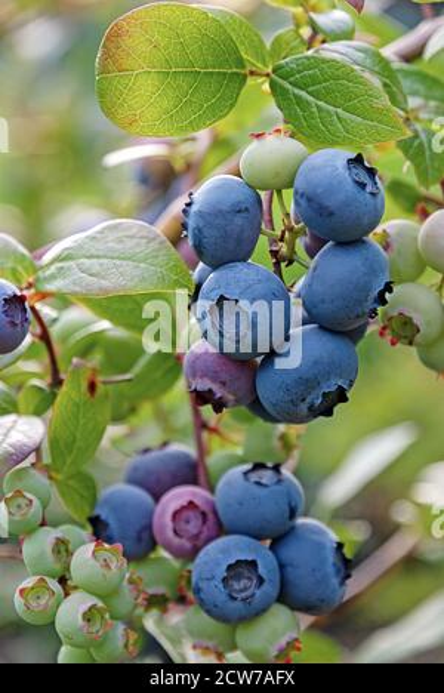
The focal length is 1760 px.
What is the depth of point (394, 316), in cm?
30.9
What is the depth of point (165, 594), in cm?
33.1
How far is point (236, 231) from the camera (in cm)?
27.6
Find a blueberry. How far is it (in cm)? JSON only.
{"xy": [244, 310], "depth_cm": 27.1}
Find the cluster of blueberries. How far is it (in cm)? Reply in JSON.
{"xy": [284, 313], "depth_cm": 27.7}
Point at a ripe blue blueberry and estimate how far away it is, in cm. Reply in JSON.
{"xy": [308, 376], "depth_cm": 27.8}
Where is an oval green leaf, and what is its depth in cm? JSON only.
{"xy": [113, 262], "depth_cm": 29.2}
